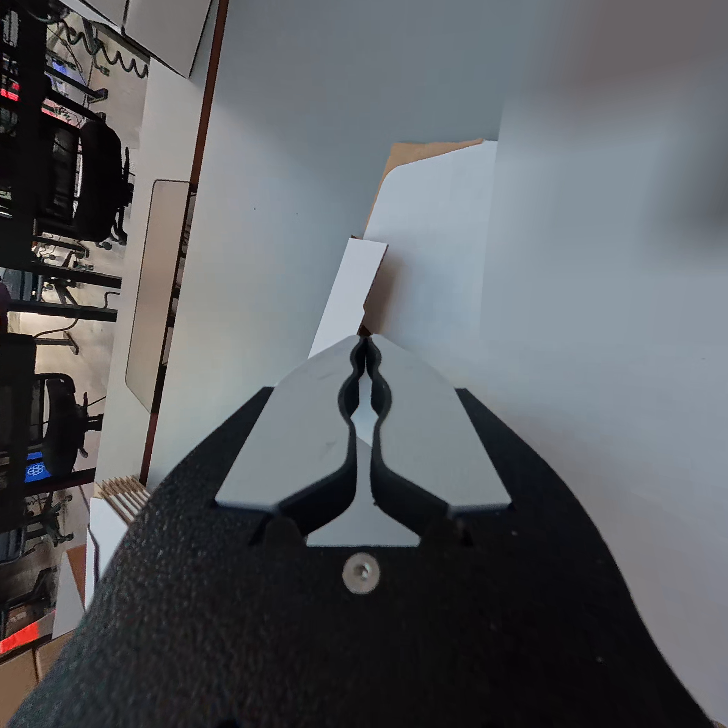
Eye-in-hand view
1. What distance separates pixel 430,496 from pixel 14,419?
[a] 77.8 in
[b] 42.0 in
a
2. Which object lies further away from the lens, pixel 55,439 or pixel 465,281?
[a] pixel 55,439
[b] pixel 465,281
a
3. How far away does pixel 430,496 sit from the point where this was shot?
[a] 5.4 in
[b] 2.5 in
[c] 0.6 in
[d] 1.2 in
b
4. From the viewpoint of this shot, is pixel 232,603 under 4 in away?
[a] No
[b] Yes
b
5. Distance of pixel 14,419 from the lens?
[a] 216.5 in
[b] 51.7 in
[c] 105.8 in
[d] 25.3 in
b
